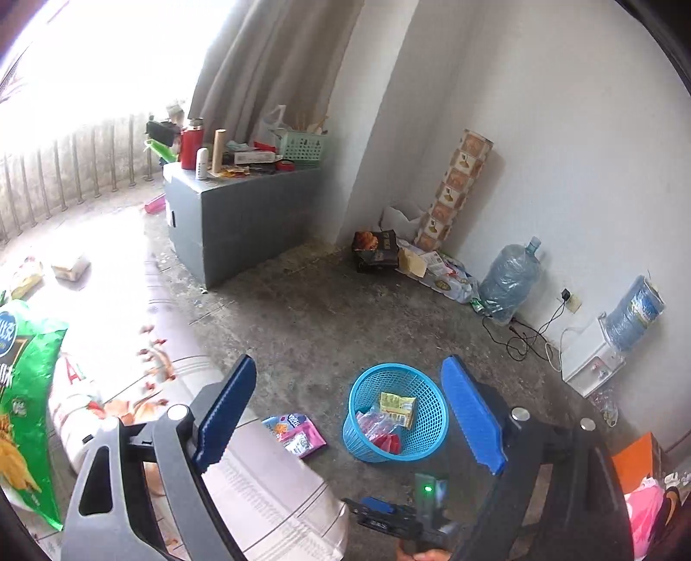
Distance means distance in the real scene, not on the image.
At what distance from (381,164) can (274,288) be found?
2.479 ft

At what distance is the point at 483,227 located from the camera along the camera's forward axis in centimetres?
134.6

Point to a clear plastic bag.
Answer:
[374,424]

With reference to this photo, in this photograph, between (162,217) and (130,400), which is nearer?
(130,400)

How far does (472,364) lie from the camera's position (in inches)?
40.02

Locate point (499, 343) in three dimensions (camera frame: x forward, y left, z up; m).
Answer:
(1.160, -0.771, -0.267)

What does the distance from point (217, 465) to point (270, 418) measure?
531 mm

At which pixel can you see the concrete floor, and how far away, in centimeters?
(311, 327), 93.8 centimeters

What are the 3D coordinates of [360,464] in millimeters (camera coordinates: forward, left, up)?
(622, -40, -480)

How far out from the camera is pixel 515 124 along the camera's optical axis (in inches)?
38.62

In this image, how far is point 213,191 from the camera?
68.3 centimetres

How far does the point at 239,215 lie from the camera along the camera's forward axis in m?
0.838

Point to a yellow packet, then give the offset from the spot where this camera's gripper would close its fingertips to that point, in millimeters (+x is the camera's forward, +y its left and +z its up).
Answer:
[397, 404], offset (551, -142, -283)

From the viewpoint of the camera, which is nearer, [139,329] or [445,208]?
[139,329]

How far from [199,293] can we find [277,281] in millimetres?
322

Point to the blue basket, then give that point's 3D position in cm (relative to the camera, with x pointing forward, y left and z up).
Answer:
(427, 414), at (63.4, -21.8, -33.1)

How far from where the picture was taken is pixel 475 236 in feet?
4.579

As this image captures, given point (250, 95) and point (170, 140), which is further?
point (170, 140)

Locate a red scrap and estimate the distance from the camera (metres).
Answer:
[388,443], 0.638 metres

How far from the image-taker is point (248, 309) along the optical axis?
3.007ft

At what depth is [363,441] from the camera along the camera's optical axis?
487mm

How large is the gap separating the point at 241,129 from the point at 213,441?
1199 millimetres
